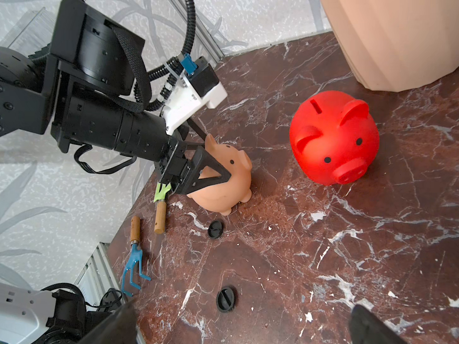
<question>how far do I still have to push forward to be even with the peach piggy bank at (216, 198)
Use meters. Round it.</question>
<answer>The gripper's remaining advance to be level with the peach piggy bank at (216, 198) is 0.25 m.</answer>
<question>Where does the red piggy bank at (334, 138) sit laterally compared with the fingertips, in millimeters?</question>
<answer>Lining my fingers up with the red piggy bank at (334, 138) takes a sideways move of 104 mm right.</answer>
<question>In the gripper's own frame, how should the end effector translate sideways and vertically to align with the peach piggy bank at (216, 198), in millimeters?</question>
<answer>To center the peach piggy bank at (216, 198) on the tool axis, the gripper moves 42 mm left and 80 mm down.</answer>
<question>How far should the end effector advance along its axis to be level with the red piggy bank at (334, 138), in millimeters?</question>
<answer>Measured along the approach axis, the fingertips are short of the red piggy bank at (334, 138) by 176 mm.</answer>
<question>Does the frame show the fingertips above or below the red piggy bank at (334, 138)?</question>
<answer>The fingertips appear below the red piggy bank at (334, 138) in the frame.</answer>
